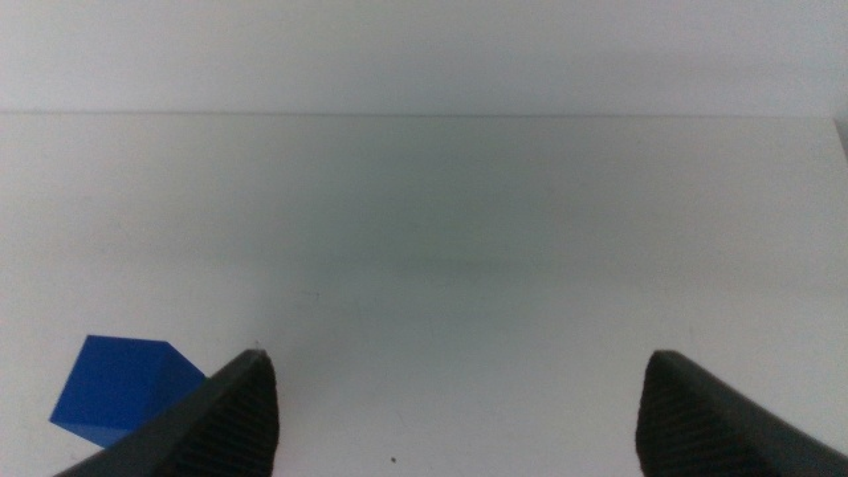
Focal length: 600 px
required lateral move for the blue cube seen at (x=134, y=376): Left.
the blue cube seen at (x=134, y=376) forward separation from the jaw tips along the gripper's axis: 17.6 centimeters.
